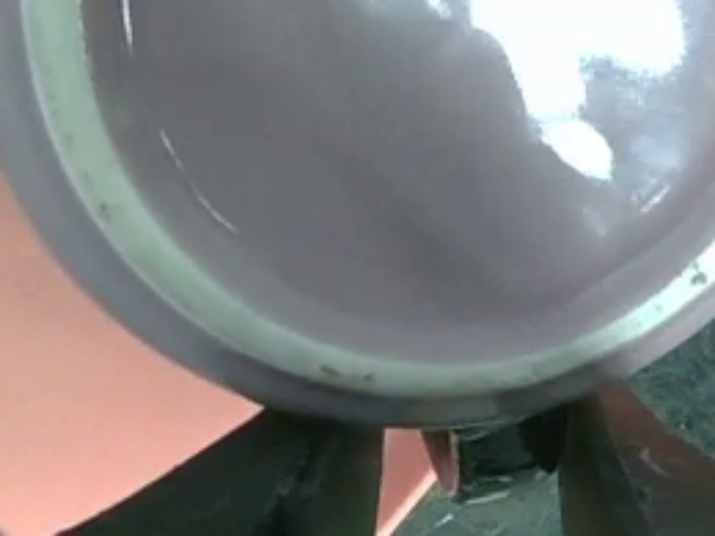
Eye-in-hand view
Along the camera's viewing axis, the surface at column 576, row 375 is 10.3 centimetres out.
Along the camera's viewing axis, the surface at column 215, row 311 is 9.7 centimetres out.
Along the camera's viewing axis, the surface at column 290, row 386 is 10.1 centimetres out.
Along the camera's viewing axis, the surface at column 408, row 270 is 9.8 centimetres out.
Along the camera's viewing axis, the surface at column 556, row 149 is 9.4 centimetres out.
